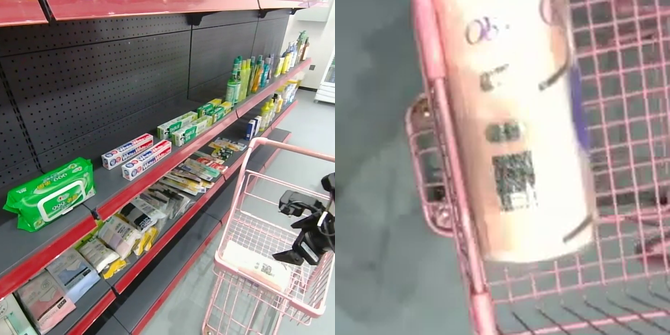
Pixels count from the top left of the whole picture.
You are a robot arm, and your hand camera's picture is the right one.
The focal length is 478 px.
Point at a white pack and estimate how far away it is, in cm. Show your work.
Position in the image: (512, 119)
Edge pixels: (452, 119), (572, 104)
Apparent size = √((572 - 452)² + (119 - 104)²) = 121 px
Real size ≈ 8.9 cm
Depth = focal length × real size / apparent size = 478 × 8.9 / 121 = 35.2 cm
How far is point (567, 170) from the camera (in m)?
0.351
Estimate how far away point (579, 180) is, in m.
0.358
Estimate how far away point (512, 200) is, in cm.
34.3
